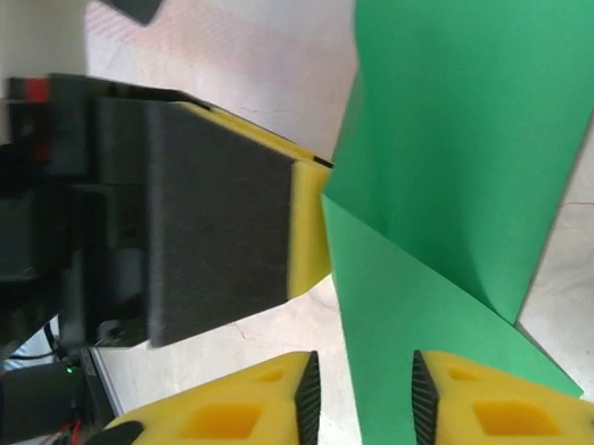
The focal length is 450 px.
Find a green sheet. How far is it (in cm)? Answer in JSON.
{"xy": [484, 66], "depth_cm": 13.5}
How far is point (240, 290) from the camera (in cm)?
11.0
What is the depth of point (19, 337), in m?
0.10
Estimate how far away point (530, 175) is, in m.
0.12
